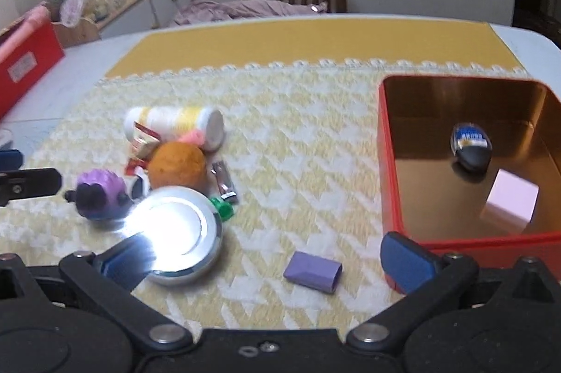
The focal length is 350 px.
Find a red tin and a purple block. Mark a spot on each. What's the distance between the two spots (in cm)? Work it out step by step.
Red tin: pixel (505, 245), depth ~ 16.2 cm
Purple block: pixel (313, 271), depth ~ 22.6 cm
Gap in the image plane ~ 11.1 cm
Depth gap = 22.6 - 16.2 = 6.4 cm
Straight-line distance = sqrt(gap in the image plane**2 + depth gap**2) = sqrt(11.1**2 + 6.4**2) = 12.8 cm
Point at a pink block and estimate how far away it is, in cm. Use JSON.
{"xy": [512, 202], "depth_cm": 22.6}
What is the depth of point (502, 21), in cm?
107.9
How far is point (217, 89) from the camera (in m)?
0.454
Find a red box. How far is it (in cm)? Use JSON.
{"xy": [9, 77], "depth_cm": 56.8}
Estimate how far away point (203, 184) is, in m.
0.299
